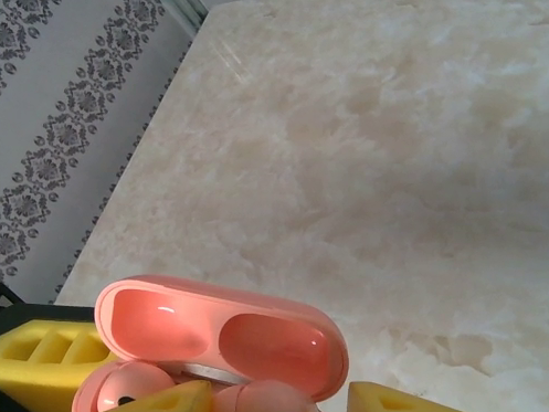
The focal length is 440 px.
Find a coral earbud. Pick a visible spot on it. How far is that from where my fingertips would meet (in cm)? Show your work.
Where the fingertips would meet: at (280, 402), depth ≈ 9.3 cm
Coral earbud: at (136, 380), depth ≈ 9.4 cm
Forward = object depth − fingertip depth = 9.4 − 9.3 = 0.1 cm
Right of the fingertips ≈ -3.1 cm
Down from the fingertips ≈ -0.5 cm
Total distance = √(forward² + right² + down²) = √(0.1² + (-3.1)² + (-0.5)²) = 3.1 cm
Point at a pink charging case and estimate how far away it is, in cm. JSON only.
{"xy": [180, 325], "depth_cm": 10.1}
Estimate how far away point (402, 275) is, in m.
0.364
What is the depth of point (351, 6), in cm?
54.2
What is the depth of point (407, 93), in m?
0.442
